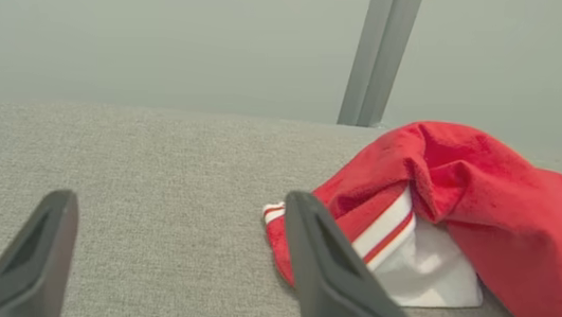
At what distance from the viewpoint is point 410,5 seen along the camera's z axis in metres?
0.720

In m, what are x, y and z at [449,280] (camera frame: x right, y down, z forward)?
(0.086, 0.064, 0.291)

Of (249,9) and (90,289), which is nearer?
(90,289)

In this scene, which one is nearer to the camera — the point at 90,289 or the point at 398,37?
the point at 90,289

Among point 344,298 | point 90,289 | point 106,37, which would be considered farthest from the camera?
point 106,37

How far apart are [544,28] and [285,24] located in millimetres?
338

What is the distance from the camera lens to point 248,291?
0.264 meters

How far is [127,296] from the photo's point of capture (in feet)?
0.790

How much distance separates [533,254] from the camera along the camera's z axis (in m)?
0.264

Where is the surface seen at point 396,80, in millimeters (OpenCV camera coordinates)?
(156, -107, 773)

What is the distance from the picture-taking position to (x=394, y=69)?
2.515ft

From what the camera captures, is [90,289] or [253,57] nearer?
[90,289]

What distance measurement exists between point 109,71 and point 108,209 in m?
0.435

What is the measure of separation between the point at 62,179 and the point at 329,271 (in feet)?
0.863

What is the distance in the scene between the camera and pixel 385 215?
0.867 feet

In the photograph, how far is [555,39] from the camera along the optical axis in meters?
0.776

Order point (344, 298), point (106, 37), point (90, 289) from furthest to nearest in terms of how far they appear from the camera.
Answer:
1. point (106, 37)
2. point (90, 289)
3. point (344, 298)

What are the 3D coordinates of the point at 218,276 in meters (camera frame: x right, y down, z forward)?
(-0.032, 0.062, 0.267)

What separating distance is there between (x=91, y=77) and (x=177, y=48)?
0.125 meters

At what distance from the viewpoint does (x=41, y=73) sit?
0.662 metres

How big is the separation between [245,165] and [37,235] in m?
0.284

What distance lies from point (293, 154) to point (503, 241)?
16.7cm

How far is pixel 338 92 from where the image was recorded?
0.778m
